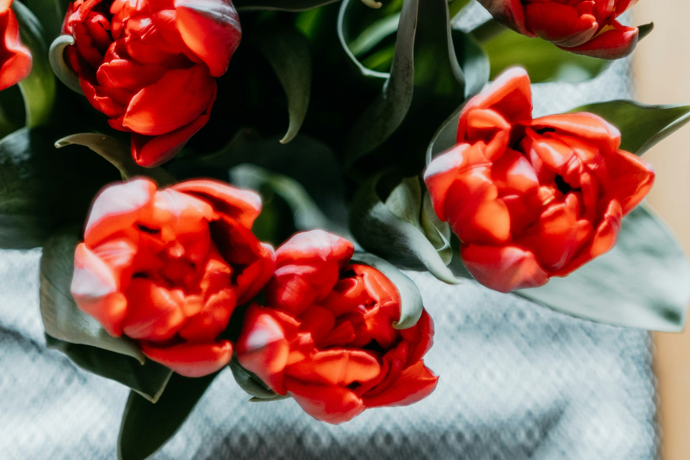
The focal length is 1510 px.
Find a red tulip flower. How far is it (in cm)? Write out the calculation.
Pixel: (533, 187)
Edges: (427, 169), (636, 205)
Span in the image = sqrt((636 - 427)^2 + (205 - 169)^2) = 212 px
Actual span ≈ 5.1 cm
Depth = focal length * actual span / span in the image = 1510 * 5.1 / 212 = 36.3 cm
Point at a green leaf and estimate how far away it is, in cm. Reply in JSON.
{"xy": [414, 61], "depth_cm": 40.7}
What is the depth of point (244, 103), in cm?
46.1
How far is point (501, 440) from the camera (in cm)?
62.0
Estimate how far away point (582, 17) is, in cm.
38.2
